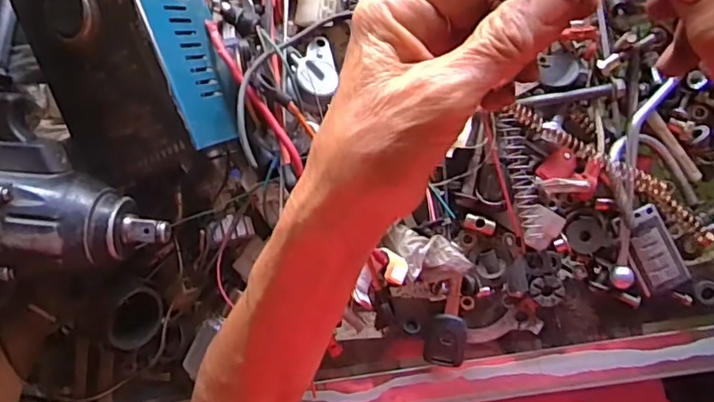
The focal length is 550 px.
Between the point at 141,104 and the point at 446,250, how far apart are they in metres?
0.209

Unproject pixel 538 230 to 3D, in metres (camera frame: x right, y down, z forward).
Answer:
(0.122, 0.020, 0.370)

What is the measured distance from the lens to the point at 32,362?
1.293 ft

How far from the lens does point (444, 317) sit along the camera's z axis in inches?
15.06

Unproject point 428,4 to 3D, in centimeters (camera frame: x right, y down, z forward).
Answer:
(2.7, -7.4, 20.8)

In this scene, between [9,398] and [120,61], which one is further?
[9,398]

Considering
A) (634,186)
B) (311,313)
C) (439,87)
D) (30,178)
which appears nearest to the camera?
(439,87)

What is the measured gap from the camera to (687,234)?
372 mm

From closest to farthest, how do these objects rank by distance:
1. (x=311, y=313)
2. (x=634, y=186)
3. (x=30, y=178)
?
(x=311, y=313) < (x=30, y=178) < (x=634, y=186)

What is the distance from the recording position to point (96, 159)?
13.24 inches

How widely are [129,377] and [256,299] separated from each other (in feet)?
0.591

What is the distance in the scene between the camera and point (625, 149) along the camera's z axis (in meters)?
0.364

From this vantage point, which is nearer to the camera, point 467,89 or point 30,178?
point 467,89

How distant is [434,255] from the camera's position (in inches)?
14.49

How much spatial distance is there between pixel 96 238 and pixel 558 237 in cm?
29.0

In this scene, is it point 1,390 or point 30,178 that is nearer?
point 30,178

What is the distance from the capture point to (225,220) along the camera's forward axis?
36.5cm

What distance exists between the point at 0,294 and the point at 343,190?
0.309 meters

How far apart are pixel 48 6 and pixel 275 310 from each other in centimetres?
21.8

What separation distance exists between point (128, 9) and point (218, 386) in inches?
8.32

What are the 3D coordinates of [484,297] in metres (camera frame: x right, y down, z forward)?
(0.090, 0.068, 0.386)

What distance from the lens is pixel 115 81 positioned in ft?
1.033

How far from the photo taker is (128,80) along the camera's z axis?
31.1 cm
